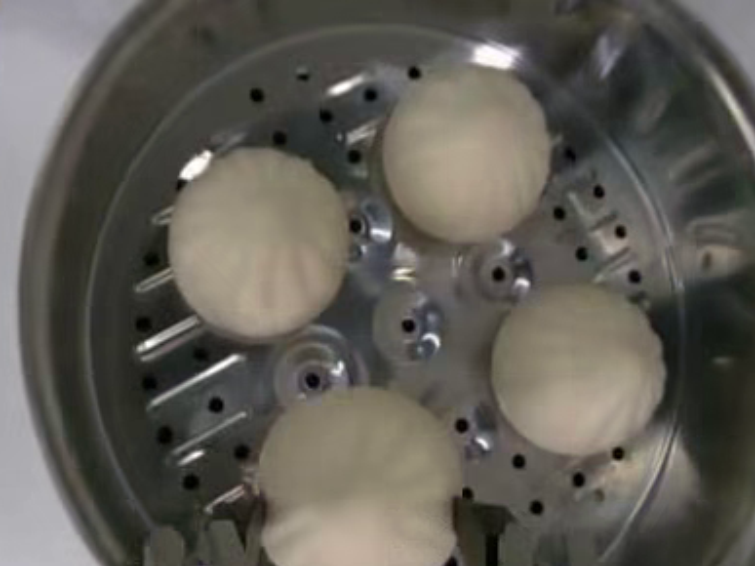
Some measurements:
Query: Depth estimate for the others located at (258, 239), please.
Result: 24.8cm
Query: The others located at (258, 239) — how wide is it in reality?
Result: 7.7cm
